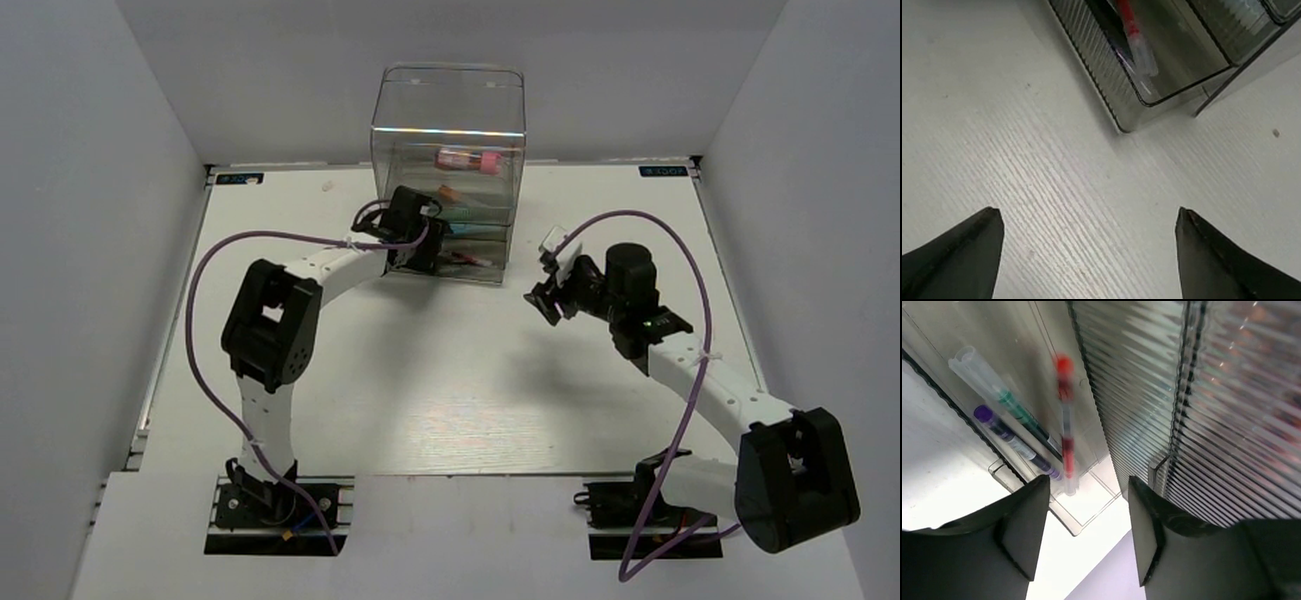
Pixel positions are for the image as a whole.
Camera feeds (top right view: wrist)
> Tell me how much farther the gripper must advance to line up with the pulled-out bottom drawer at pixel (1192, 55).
Around 207 mm.
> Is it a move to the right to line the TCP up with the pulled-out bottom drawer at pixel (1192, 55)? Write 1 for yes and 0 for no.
1
